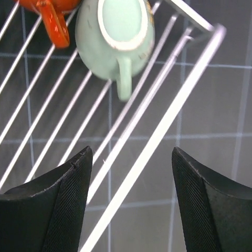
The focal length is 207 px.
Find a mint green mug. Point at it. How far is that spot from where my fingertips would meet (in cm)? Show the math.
Where the fingertips would meet: pixel (131, 152), depth ~ 14.9 cm
Mint green mug: pixel (123, 37), depth ~ 17.1 cm
Ahead = object depth - fingertip depth = 17.1 - 14.9 = 2.2 cm
Right of the fingertips ~ -0.8 cm
Down from the fingertips ~ -9.3 cm
Total distance = sqrt(ahead**2 + right**2 + down**2) = sqrt(2.2**2 + (-0.8)**2 + (-9.3)**2) = 9.6 cm
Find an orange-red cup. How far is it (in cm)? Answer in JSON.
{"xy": [52, 12], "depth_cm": 17.0}
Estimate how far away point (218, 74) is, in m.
0.308
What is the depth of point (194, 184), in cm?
9.5
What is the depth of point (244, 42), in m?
0.307
